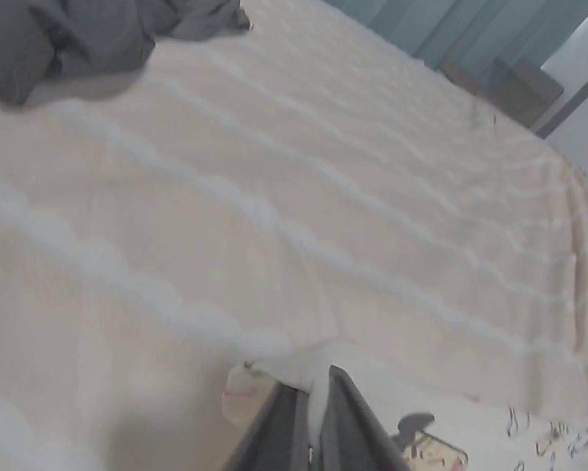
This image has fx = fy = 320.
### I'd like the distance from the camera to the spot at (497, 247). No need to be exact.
About 33 cm.

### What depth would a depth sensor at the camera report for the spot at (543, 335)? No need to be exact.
About 27 cm.

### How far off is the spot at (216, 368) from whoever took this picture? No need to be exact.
About 13 cm.

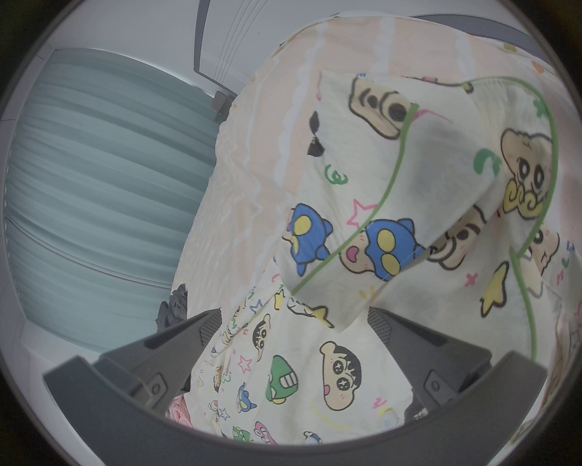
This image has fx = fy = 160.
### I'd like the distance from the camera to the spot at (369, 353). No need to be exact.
About 8 cm.

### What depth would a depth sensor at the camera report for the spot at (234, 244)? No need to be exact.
About 27 cm.

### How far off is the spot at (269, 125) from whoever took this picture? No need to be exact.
About 15 cm.

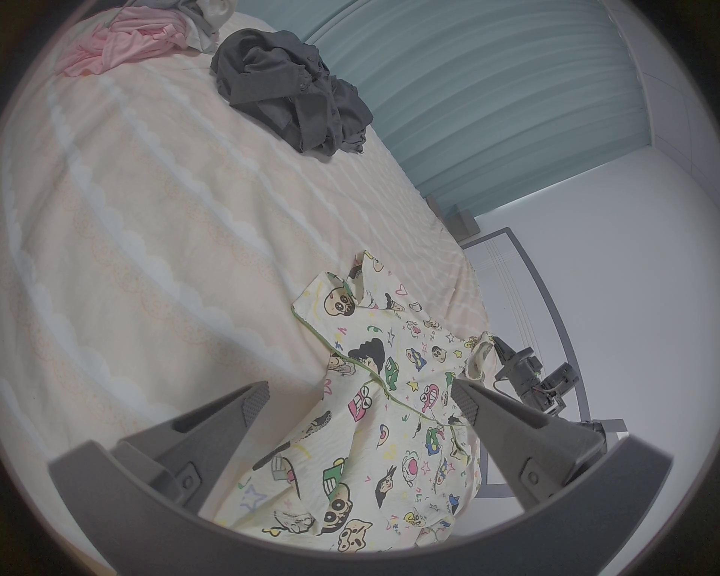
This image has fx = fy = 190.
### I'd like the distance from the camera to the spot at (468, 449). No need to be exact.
About 30 cm.

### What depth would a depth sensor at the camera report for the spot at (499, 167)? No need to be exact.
About 110 cm.

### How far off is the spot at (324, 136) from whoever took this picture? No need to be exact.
About 26 cm.

